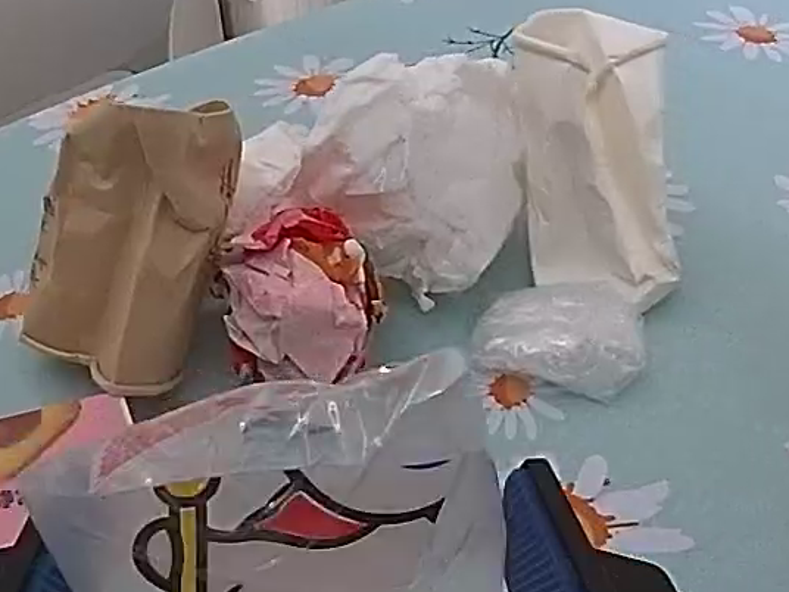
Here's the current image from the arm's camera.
Q: Where should a highlight box go to cover the brown paper bag near (133, 252), left or right?
A: Left.
Q: If the upright white paper bag near (596, 164) must leave the photo by the nearest side, which way does it travel, right or left?
A: Right.
